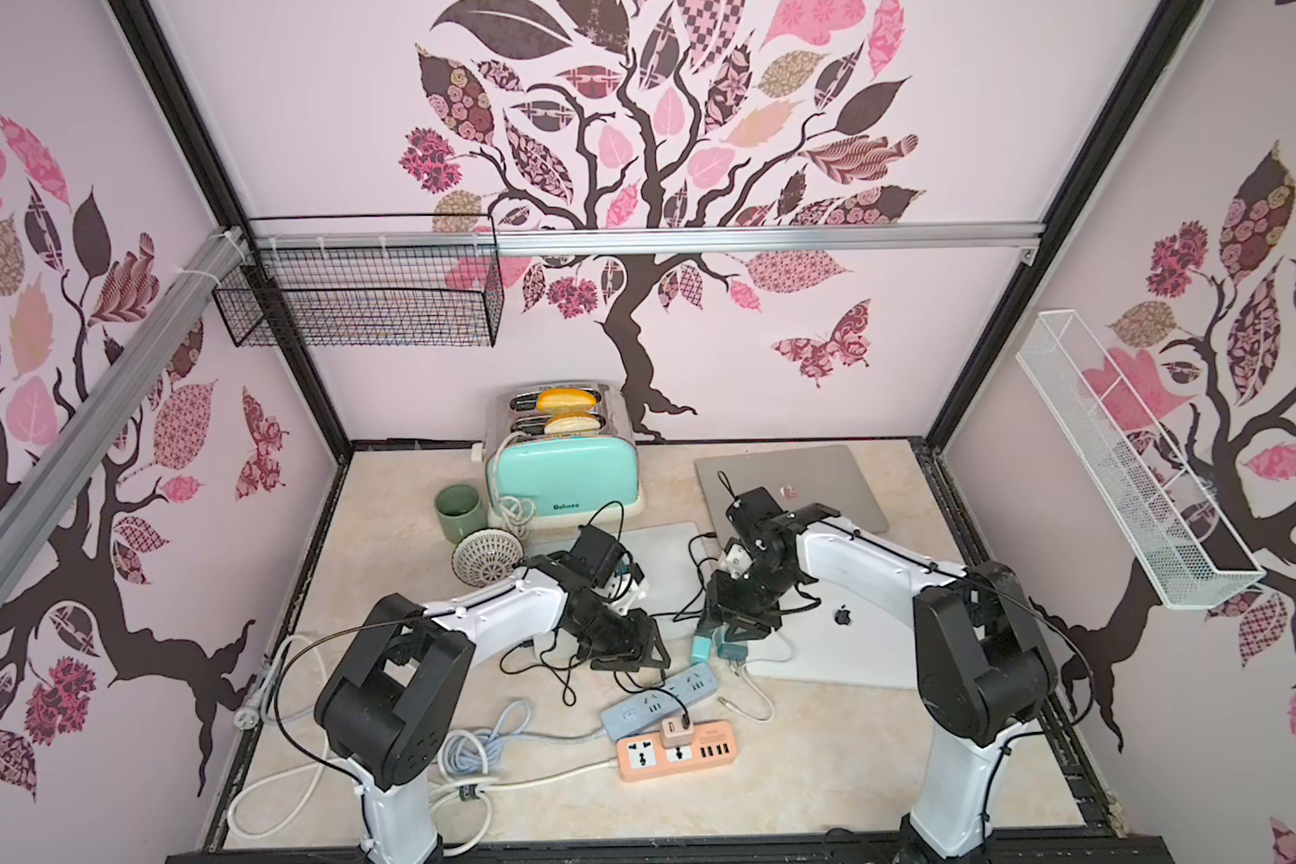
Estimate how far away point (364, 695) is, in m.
0.50
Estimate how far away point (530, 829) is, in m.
0.80
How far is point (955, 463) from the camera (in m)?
1.24
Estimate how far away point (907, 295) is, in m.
1.04
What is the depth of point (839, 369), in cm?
115.9
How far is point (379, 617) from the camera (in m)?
0.52
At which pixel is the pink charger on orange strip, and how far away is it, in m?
(673, 734), 0.806 m
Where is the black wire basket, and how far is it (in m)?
(432, 275), 0.952 m
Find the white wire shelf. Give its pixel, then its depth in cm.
(1094, 420), 87.3 cm
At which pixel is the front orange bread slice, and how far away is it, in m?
(562, 424), 0.998 m
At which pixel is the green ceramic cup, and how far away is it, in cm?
(460, 511), 107.4 cm
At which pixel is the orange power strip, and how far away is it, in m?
(713, 745), 0.837 m
